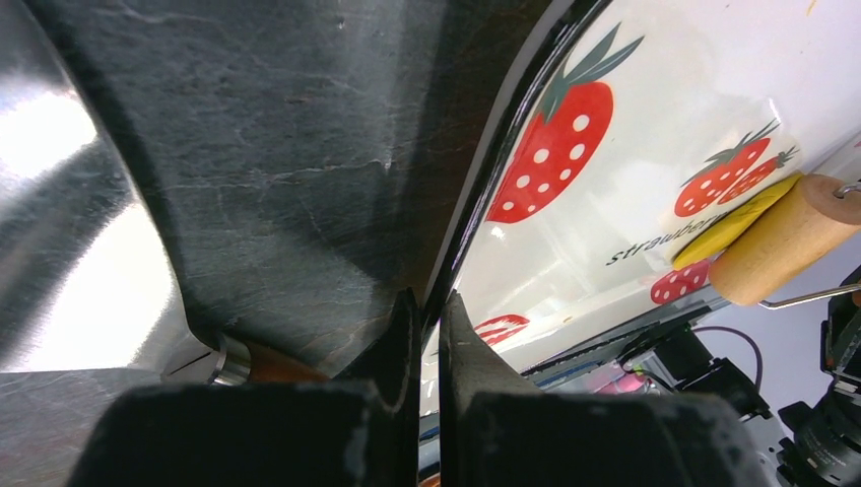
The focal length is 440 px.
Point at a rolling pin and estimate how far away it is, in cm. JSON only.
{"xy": [811, 220], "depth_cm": 25.0}
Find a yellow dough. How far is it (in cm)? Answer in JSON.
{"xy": [722, 233], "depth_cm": 28.0}
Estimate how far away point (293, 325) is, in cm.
13.8
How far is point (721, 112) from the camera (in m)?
0.155
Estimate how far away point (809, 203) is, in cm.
24.9
